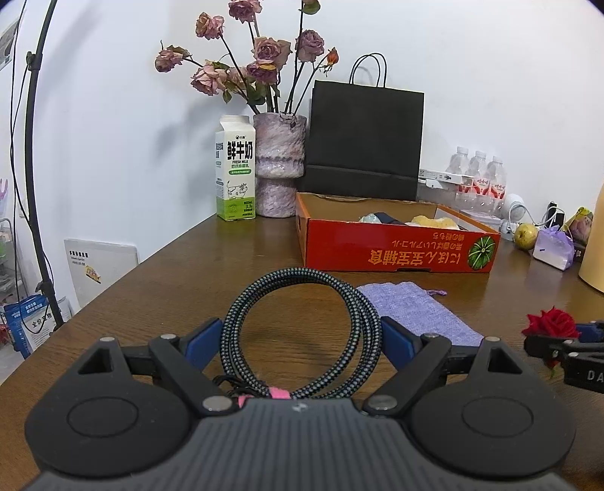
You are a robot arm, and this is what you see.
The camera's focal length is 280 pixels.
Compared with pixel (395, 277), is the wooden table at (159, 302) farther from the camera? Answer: nope
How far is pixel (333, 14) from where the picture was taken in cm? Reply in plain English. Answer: It's 55.3 cm away.
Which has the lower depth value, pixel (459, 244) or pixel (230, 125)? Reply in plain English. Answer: Pixel (459, 244) is closer to the camera.
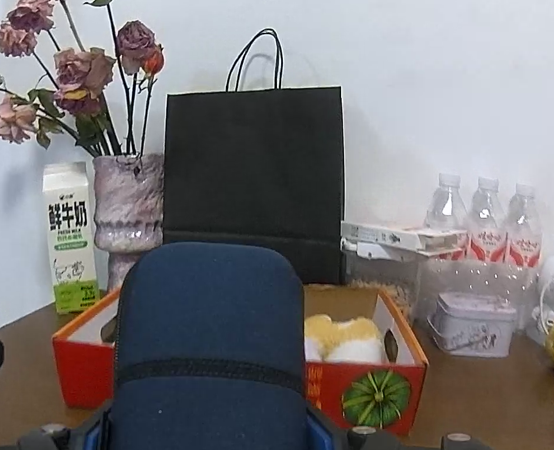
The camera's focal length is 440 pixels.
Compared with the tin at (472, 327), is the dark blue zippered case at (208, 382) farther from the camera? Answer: nope
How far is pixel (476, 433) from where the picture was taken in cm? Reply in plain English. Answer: It's 33.7 cm away.
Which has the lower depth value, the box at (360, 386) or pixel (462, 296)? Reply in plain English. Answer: The box at (360, 386) is closer to the camera.
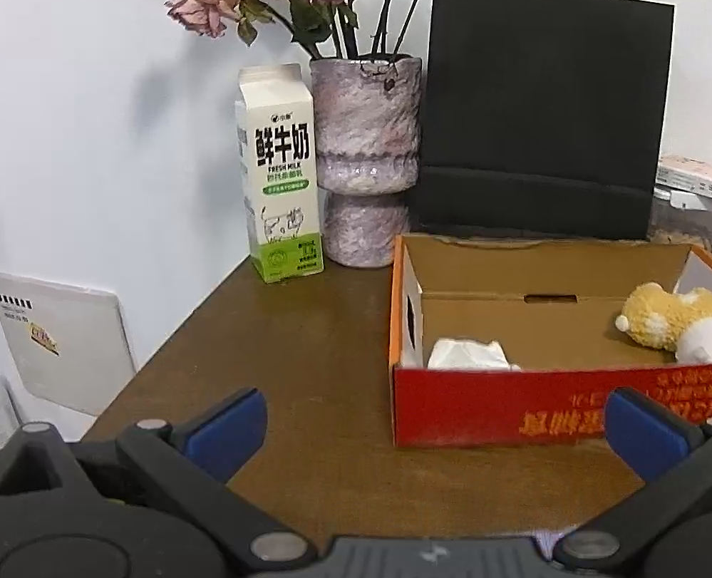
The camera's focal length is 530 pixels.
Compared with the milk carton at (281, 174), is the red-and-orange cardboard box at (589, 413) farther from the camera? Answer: nope
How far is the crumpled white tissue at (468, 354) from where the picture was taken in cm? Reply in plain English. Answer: It's 44.0 cm away.
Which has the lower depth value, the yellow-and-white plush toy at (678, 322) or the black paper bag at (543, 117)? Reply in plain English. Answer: The yellow-and-white plush toy is closer to the camera.
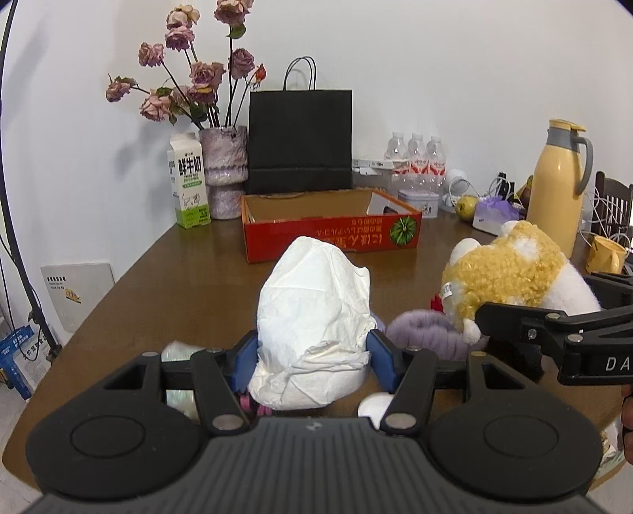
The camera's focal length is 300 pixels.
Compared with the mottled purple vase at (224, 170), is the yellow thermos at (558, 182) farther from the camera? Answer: nope
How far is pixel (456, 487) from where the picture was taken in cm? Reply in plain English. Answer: It's 3.7 cm away.
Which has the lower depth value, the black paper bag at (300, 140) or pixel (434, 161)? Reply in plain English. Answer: The black paper bag at (300, 140) is closer to the camera.
